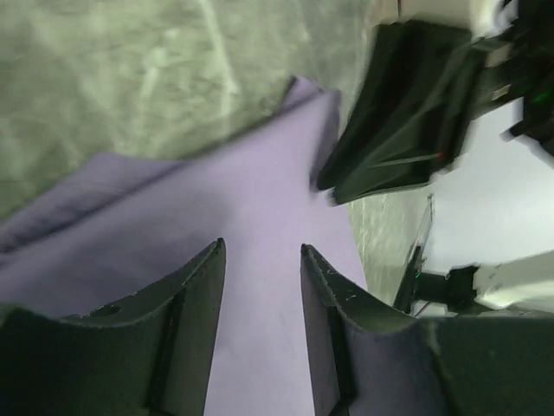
Which one is closer up, the point at (367, 265) or the point at (415, 13)?
point at (415, 13)
Which one is closer up, the point at (442, 132) or the point at (319, 188)?
point at (442, 132)
Straight-line distance, the point at (415, 13) to the point at (286, 62) (inches)? Just the number.
3.7
Let me check the distance from the point at (319, 188) to the point at (367, 265). Report lengths in inches. Just the number.
9.2
How far does the camera sit from the point at (527, 68) (inches)? Just the number.
9.8
Estimate the true distance between the point at (291, 52) and the point at (442, 132). Report lengths in inches. Just the number.
5.0
Tell me the distance from the viewpoint to the point at (291, 52). Report lengths in inches. Just the number.
10.2
